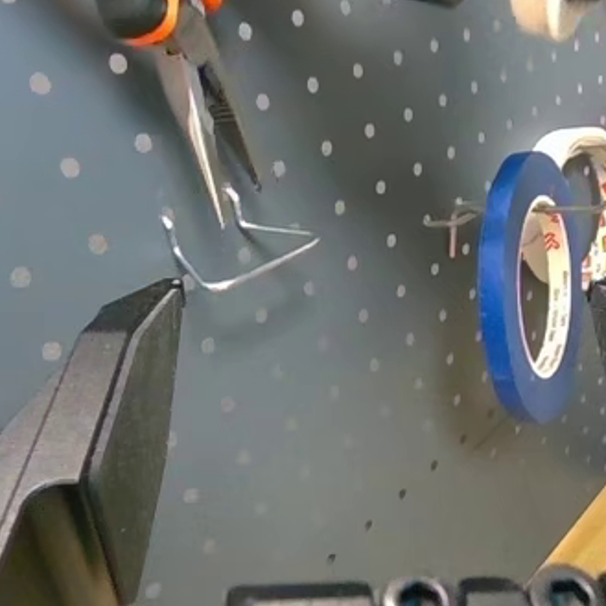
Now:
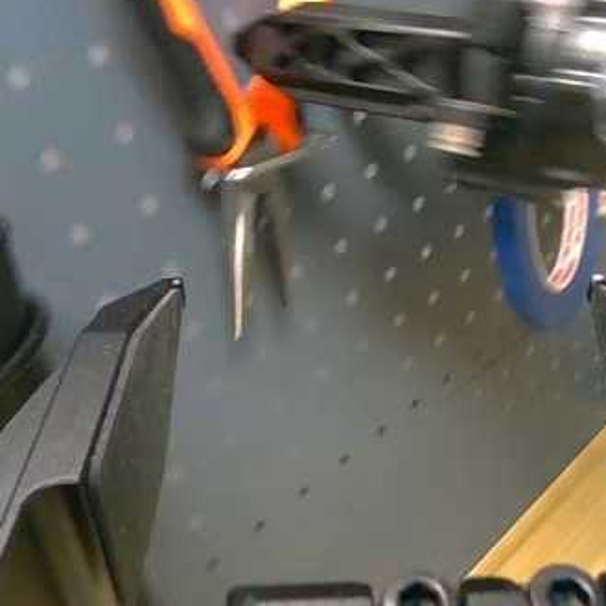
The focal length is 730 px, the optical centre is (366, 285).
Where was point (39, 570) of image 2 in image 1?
on the gripper
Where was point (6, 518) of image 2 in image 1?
on the gripper
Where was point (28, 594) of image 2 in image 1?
on the gripper
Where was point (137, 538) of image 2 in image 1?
on the gripper
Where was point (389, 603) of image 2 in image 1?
on the gripper
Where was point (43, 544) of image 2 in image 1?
on the gripper
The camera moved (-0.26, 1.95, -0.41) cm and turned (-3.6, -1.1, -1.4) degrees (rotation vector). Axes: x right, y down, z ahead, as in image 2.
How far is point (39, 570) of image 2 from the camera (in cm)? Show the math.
Same point in image 1: it moves with the camera, so can't triangulate
Depth ≈ 7.7 cm
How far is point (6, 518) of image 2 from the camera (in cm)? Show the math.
Same point in image 1: it moves with the camera, so can't triangulate
Depth ≈ 7.2 cm
